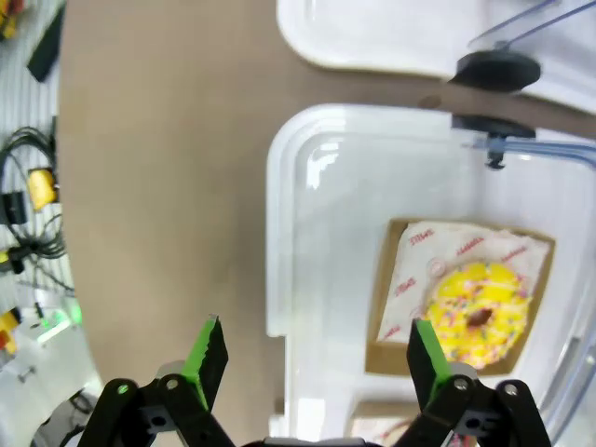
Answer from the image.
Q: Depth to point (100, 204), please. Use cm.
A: 29.2
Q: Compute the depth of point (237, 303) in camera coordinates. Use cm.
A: 29.7
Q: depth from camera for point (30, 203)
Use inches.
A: 18.5
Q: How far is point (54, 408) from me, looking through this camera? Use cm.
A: 40.6
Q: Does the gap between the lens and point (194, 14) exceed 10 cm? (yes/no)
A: yes
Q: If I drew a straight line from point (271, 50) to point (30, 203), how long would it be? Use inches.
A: 20.7
